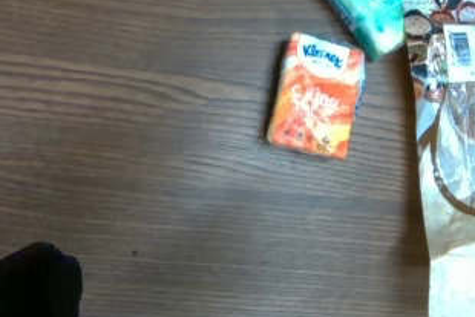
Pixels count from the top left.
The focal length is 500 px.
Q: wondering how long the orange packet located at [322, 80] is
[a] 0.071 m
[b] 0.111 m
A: a
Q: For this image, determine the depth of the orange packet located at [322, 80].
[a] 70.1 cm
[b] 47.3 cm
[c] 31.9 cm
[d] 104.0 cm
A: c
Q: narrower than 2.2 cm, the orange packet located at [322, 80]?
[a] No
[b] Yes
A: a
